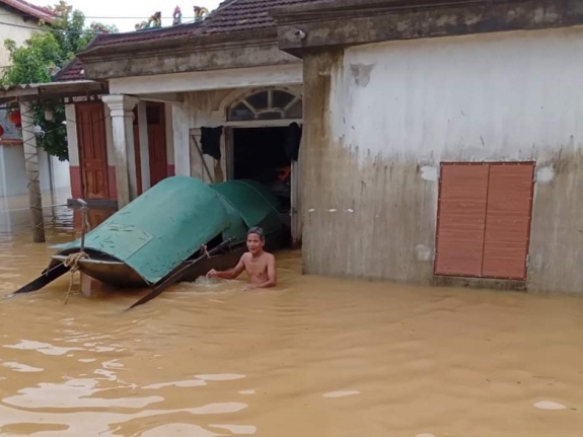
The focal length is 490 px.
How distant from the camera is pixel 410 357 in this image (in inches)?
168

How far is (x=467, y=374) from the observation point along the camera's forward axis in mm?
3918

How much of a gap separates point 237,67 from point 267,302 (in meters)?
3.88

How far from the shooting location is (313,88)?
6.54m

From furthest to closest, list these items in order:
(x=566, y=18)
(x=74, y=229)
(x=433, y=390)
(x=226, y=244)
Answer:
(x=74, y=229)
(x=226, y=244)
(x=566, y=18)
(x=433, y=390)

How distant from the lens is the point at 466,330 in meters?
4.85

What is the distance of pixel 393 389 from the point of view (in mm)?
3706

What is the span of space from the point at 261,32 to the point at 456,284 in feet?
15.0

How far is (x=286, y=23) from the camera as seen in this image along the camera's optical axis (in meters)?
6.35

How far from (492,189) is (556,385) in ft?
9.00

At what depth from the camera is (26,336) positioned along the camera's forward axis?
16.3ft

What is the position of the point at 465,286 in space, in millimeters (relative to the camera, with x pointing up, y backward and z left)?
(-851, -6147, -2184)

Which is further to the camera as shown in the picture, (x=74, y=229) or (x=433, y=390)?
(x=74, y=229)

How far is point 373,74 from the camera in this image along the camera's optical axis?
6241 mm

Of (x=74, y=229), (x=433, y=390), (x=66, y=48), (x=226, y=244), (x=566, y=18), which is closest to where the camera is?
(x=433, y=390)

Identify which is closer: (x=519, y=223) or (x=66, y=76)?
(x=519, y=223)

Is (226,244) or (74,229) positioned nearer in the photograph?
(226,244)

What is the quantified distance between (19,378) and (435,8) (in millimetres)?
5732

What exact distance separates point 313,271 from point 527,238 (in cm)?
274

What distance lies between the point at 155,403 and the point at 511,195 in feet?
14.9

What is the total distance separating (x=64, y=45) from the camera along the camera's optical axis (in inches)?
661

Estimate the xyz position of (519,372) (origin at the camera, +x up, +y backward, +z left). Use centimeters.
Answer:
(-123, -393, -182)

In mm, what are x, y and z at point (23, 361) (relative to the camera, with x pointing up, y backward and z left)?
(-1287, -4362, 2410)
